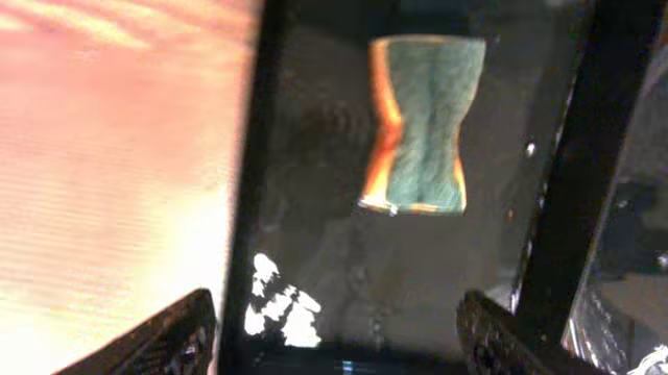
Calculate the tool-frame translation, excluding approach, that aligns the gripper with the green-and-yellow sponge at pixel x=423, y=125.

The lateral and vertical move bringing the gripper in line with the green-and-yellow sponge at pixel x=423, y=125 is 1.7 inches right and 1.0 inches up.

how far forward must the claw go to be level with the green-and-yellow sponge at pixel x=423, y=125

The remaining forward travel before the fingers are even with the green-and-yellow sponge at pixel x=423, y=125 is 3.7 inches.

